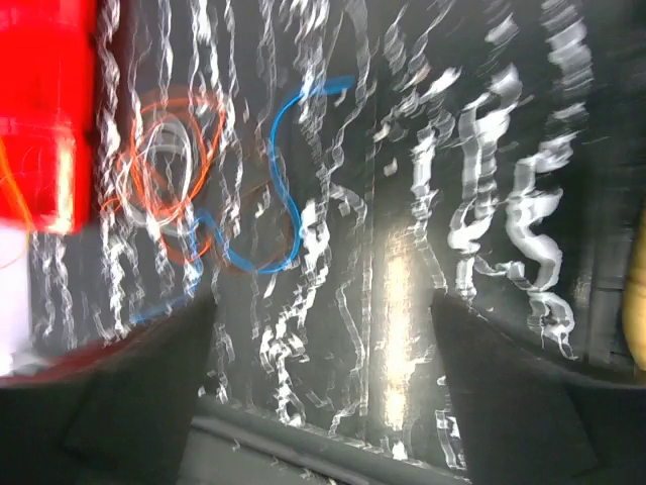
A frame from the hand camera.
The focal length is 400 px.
Question: Estimate the true distance between the point at (555, 90) and the point at (428, 271).
Answer: Roughly 14.3cm.

Question: Estimate how far the point at (155, 127) lies from the point at (153, 157) in the physical scene.
Answer: Roughly 3.3cm.

Question: what is distance of the point at (155, 127) to the camera
Answer: Roughly 44.2cm.

Question: Estimate the distance from the camera to the point at (87, 236).
Answer: Roughly 52.5cm.

Question: How much distance lies between the point at (83, 360) and the point at (200, 410), point to point?
Answer: Roughly 39.1cm.

